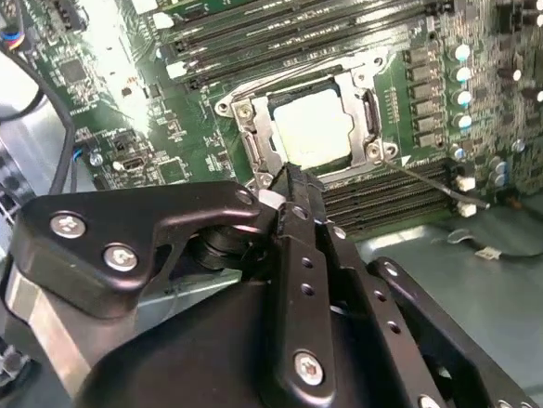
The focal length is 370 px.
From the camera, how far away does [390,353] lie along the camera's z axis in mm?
73

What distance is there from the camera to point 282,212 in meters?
0.120

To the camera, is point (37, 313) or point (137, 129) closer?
point (37, 313)

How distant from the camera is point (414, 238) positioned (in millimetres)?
261

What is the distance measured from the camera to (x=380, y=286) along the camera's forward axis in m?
0.099

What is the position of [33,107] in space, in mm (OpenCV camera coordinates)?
(-143, -58, 220)

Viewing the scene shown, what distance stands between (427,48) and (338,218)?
0.385 feet

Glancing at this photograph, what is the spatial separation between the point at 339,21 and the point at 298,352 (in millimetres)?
187

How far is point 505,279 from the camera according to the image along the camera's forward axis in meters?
0.208

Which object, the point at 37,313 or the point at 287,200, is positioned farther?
the point at 287,200

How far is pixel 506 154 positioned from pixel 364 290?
0.678 feet

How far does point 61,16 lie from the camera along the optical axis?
0.640 ft

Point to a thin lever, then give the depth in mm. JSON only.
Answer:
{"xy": [439, 184], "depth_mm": 246}

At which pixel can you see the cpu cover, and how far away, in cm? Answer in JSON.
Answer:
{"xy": [254, 146], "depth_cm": 22.7}

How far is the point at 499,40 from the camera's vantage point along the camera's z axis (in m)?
0.209

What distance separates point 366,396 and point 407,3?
0.654 ft

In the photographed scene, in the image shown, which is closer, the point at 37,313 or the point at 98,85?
the point at 37,313

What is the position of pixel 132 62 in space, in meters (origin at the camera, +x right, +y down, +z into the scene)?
(-0.079, -0.080, 0.207)

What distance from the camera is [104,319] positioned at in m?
0.068
